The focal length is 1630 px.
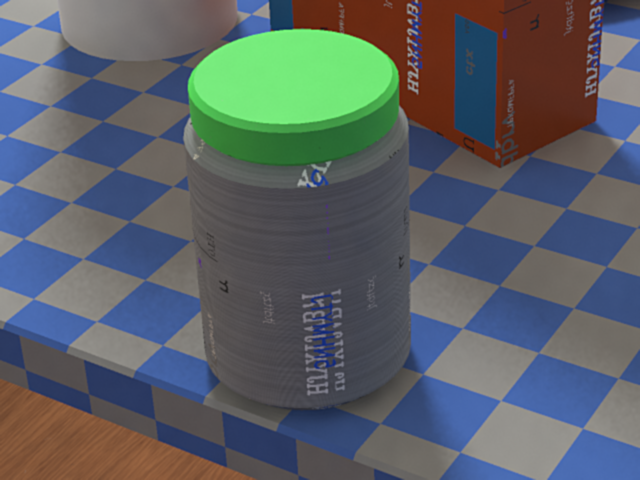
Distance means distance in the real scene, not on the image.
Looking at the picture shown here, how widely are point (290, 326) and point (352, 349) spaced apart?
24 mm

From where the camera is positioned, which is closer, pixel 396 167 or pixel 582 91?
pixel 396 167

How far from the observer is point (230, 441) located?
1.859 feet

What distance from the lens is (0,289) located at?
2.045ft

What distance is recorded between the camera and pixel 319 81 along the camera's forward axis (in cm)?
51.4

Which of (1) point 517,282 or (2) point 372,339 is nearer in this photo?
(2) point 372,339

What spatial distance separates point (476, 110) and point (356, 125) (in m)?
0.19

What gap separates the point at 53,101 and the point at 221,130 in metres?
0.26

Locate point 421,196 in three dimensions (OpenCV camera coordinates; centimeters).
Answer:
(4.2, -1.8, 66.6)

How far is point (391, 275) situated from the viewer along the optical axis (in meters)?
0.54

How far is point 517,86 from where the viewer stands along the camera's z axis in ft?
2.18

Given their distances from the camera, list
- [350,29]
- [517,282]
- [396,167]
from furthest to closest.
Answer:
1. [350,29]
2. [517,282]
3. [396,167]

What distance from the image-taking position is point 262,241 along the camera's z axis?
512 mm

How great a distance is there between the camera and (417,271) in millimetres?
622

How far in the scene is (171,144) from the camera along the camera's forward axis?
0.71 m

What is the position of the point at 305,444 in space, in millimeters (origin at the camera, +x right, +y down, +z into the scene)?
(-5, 69, 546)
